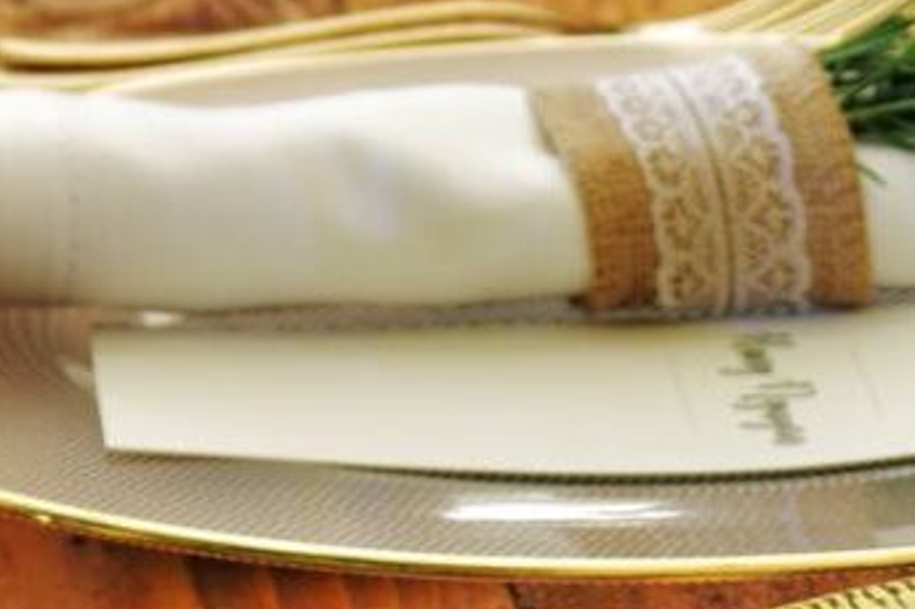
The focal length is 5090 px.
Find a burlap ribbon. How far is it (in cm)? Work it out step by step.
Pixel: (714, 184)
Opposite edges: (543, 128), (865, 232)
Apparent size = √((865 − 543)² + (232 − 128)²) = 338 px
Actual size ≈ 6.1 cm
Distance = focal length × actual size / apparent size = 5090 × 6.1 / 338 = 91.9 cm
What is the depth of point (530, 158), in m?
0.923
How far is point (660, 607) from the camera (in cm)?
85.9
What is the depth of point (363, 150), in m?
0.915
